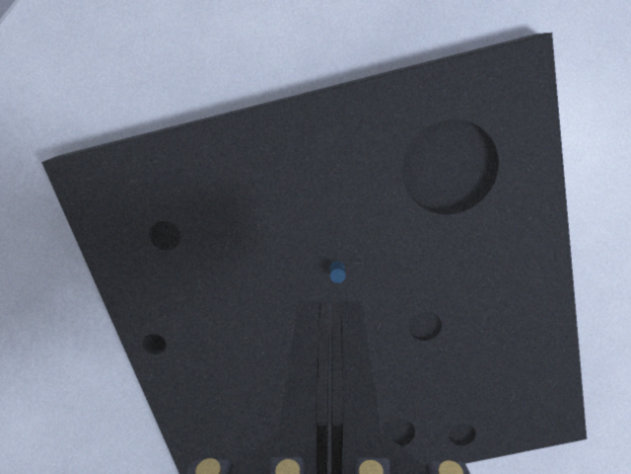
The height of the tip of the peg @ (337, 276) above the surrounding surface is 0.9cm.
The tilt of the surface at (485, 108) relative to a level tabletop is 0°.
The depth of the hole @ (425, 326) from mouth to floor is 0.3cm.
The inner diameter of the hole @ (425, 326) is 1.5cm.
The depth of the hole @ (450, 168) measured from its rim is 0.7cm.
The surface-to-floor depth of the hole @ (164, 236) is 0.7cm.
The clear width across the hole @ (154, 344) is 1.1cm.
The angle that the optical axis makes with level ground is 70°.
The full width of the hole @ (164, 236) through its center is 1.3cm.
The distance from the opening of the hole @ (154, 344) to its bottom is 1.2cm.
